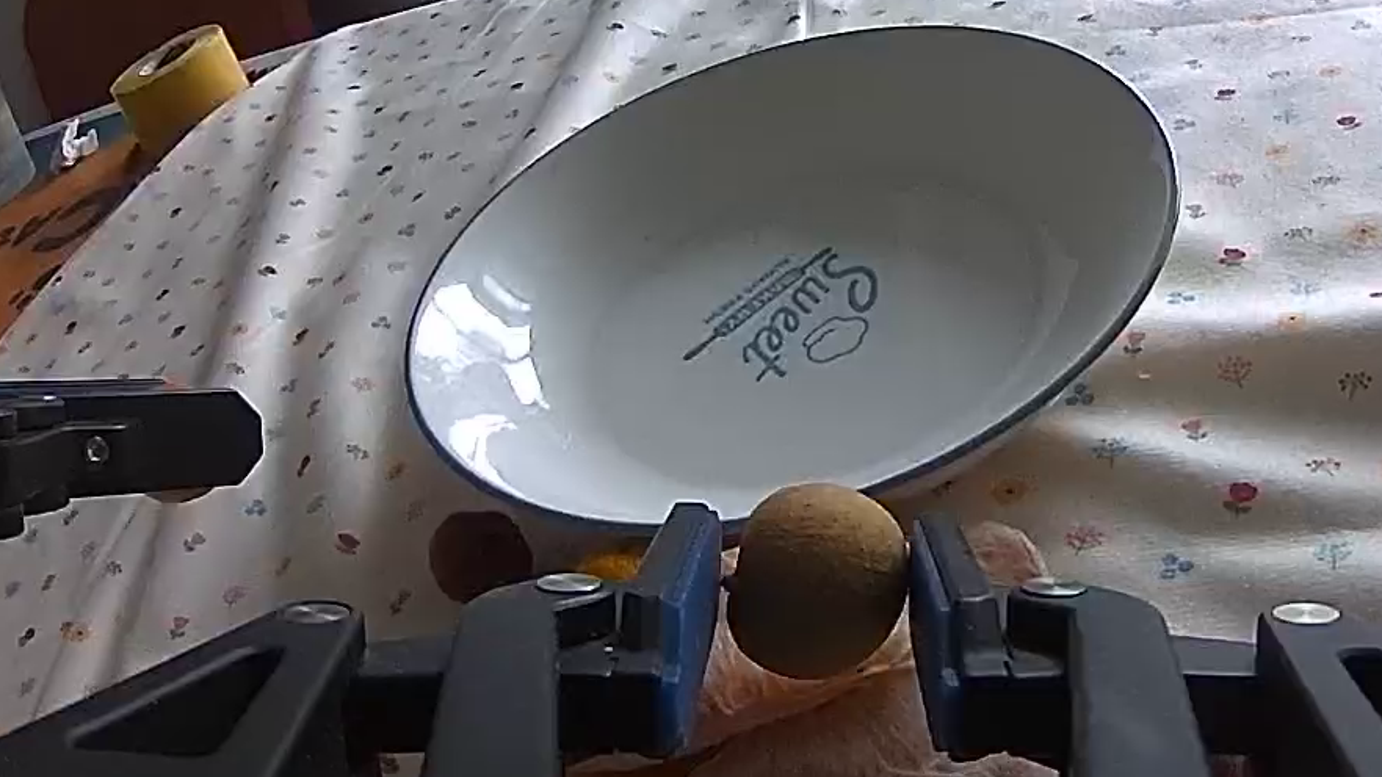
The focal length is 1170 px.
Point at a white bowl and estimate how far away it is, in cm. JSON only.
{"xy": [835, 256], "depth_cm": 33.7}
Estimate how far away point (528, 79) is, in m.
0.528
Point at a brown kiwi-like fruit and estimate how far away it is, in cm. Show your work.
Position in the image: (818, 588)
Opposite edges: (797, 677), (842, 488)
Apparent span = sqrt((842 - 797)^2 + (677 - 488)^2) = 194 px
Actual span: about 2.4 cm
Depth = focal length * actual span / apparent span = 1170 * 2.4 / 194 = 14.5 cm
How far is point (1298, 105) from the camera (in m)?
0.343
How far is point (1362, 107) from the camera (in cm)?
33.3
